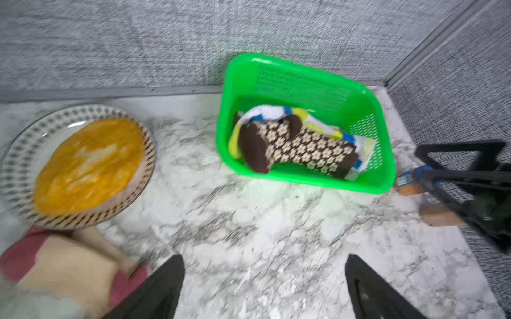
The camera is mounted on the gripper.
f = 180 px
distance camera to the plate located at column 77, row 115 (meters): 0.32
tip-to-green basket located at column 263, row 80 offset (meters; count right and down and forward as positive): [0.01, -0.06, 0.40]
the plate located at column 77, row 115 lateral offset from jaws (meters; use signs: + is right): -0.33
